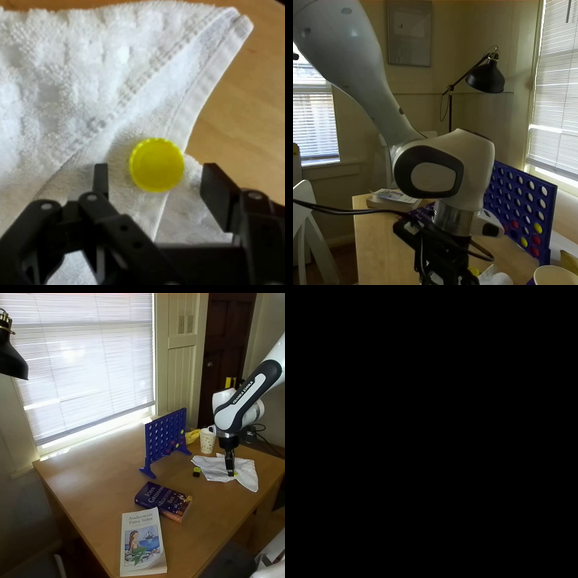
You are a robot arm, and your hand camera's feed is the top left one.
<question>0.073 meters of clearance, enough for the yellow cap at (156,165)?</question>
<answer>yes</answer>
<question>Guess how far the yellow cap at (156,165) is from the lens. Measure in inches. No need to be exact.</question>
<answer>6 inches</answer>
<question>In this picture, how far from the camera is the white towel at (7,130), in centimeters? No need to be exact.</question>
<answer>13 centimeters</answer>
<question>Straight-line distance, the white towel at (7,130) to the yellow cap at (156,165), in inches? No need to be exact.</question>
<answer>3 inches</answer>
